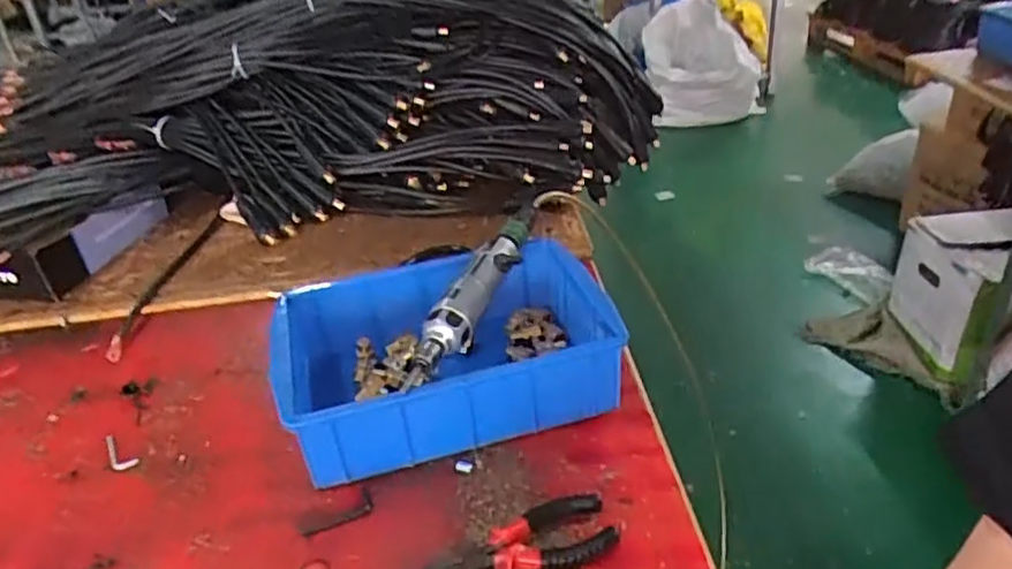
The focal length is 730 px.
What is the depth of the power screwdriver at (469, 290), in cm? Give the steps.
Opposite edges: (523, 206), (423, 383)
Real size parallel to the image plane ~ 18.7 cm
Size in the image = sqrt((523 - 423)**2 + (383 - 206)**2) = 203 px
Distance = focal length * real size / size in the image = 730 * 18.7 / 203 = 67.2 cm
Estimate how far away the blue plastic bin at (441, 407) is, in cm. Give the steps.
Opposite edges: (274, 400), (617, 308)
Real size parallel to the image plane ~ 32.6 cm
Size in the image = sqrt((617 - 274)**2 + (400 - 308)**2) = 355 px
Distance = focal length * real size / size in the image = 730 * 32.6 / 355 = 67.0 cm
